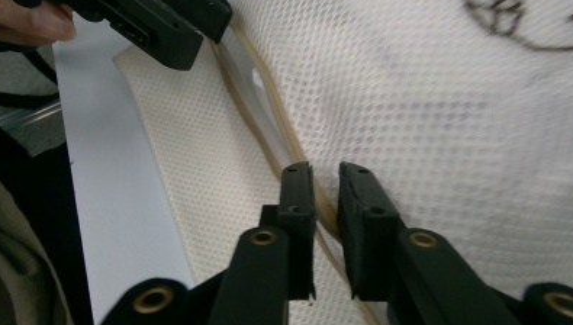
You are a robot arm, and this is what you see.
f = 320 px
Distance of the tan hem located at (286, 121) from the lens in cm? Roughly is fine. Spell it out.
fourteen centimetres
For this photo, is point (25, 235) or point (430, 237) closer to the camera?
point (430, 237)
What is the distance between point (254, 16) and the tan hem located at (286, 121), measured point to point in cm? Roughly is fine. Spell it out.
seven centimetres
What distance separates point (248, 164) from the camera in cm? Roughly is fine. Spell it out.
twenty-one centimetres
